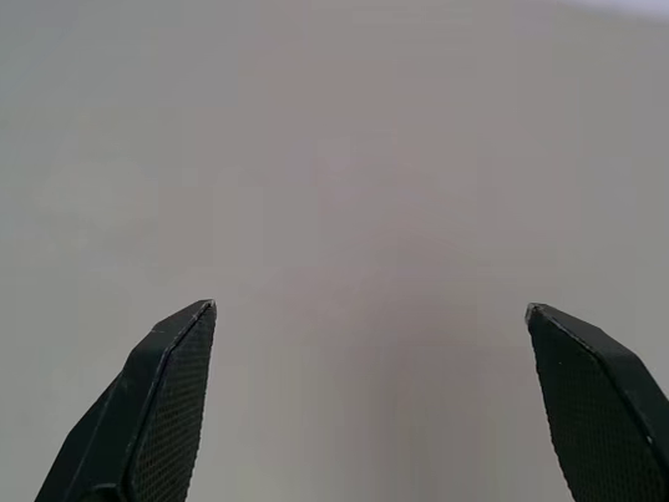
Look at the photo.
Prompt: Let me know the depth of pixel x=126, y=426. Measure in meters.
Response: Approx. 0.066 m

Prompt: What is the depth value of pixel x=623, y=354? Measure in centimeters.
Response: Approx. 8.1 cm

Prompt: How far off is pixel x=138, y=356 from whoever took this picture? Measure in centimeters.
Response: Approx. 7.5 cm

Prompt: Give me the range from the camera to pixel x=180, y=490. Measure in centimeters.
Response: Approx. 7.7 cm

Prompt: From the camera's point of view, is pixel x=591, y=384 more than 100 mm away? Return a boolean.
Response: False

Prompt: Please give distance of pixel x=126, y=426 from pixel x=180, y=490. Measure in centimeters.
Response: Approx. 1.8 cm

